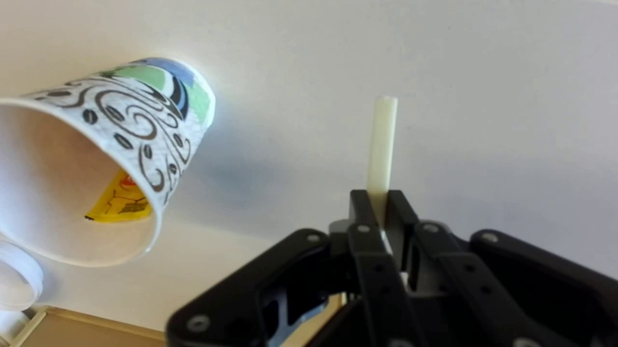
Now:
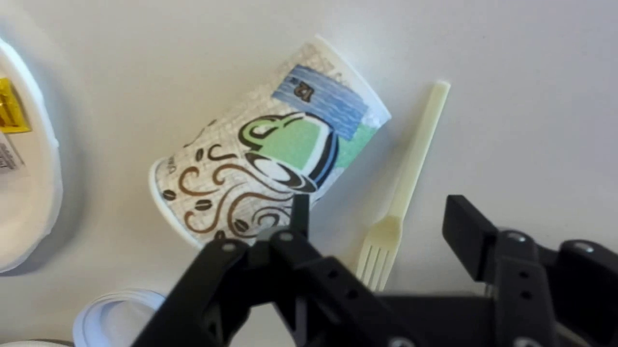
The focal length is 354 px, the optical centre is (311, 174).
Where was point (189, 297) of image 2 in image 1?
on the gripper
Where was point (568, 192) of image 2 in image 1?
hidden
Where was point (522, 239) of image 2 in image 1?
on the gripper
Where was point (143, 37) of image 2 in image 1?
out of view
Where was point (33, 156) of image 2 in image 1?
out of view
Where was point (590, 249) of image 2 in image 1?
on the gripper
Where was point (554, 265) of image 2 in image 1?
on the gripper
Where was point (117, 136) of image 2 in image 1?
out of view
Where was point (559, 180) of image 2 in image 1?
hidden
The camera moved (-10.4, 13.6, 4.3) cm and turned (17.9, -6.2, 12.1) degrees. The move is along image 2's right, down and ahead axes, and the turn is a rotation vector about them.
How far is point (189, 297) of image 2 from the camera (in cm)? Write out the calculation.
Same point in image 1: it moves with the camera, so can't triangulate
Estimated depth ~ 9.2 cm
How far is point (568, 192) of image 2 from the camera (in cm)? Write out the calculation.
Same point in image 1: hidden, so can't triangulate
Estimated depth ~ 23.1 cm
